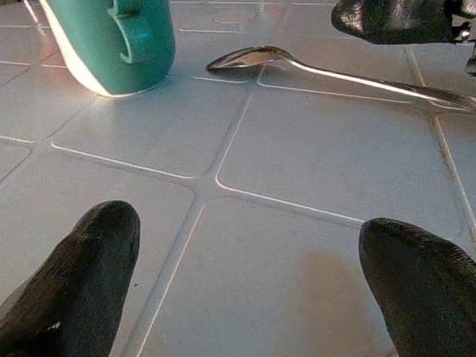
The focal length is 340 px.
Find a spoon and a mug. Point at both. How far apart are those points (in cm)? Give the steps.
Spoon: pixel (249, 57), depth ~ 24.0 cm
Mug: pixel (115, 42), depth ~ 20.0 cm
Gap in the image plane ~ 8.2 cm
Depth gap = 24.0 - 20.0 = 4.0 cm
Distance = sqrt(gap in the image plane**2 + depth gap**2) = sqrt(8.2**2 + 4.0**2) = 9.1 cm
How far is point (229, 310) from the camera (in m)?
0.111
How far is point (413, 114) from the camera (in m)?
0.184
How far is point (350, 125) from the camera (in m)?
0.182
